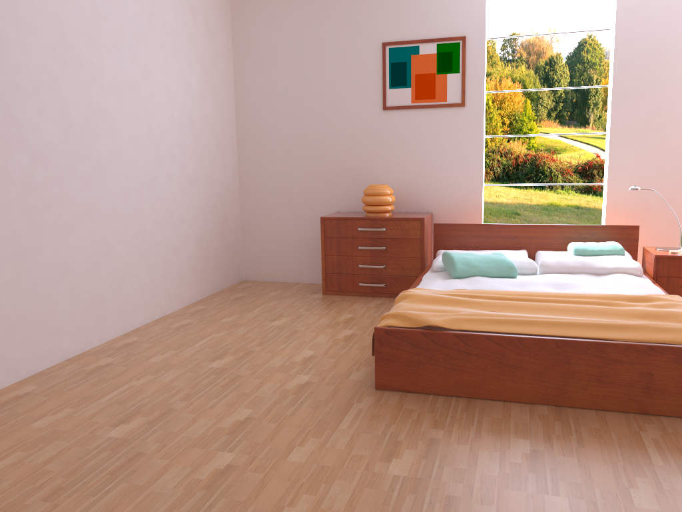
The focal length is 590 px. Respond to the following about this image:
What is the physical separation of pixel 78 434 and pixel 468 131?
344cm

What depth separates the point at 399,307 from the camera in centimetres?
296

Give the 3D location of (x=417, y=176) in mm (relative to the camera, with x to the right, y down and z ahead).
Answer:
(612, -638, 4738)

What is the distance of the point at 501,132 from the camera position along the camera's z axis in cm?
645

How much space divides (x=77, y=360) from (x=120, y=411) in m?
0.84

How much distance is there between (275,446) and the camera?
2.21 m

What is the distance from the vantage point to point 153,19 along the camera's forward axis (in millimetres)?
3926

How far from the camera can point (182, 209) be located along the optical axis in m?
4.33

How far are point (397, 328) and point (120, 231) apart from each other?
6.43 feet

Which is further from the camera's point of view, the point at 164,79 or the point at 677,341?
the point at 164,79

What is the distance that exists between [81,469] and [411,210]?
3294mm

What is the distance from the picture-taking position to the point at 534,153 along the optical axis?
641cm

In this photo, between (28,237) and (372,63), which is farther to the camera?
(372,63)

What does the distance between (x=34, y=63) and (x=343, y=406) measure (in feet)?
7.50

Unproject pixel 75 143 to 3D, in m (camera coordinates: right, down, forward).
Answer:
(-1.47, -0.62, 3.27)

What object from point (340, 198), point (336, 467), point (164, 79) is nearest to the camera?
point (336, 467)

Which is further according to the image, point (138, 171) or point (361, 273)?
point (361, 273)

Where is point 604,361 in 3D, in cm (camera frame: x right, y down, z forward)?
(108, 43, 242)

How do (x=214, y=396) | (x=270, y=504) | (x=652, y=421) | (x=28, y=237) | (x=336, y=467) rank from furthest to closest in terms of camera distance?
(x=28, y=237) > (x=214, y=396) > (x=652, y=421) > (x=336, y=467) > (x=270, y=504)

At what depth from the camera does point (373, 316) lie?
402cm

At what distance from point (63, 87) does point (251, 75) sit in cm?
207

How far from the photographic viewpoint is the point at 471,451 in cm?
214

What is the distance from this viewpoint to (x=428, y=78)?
15.1 feet
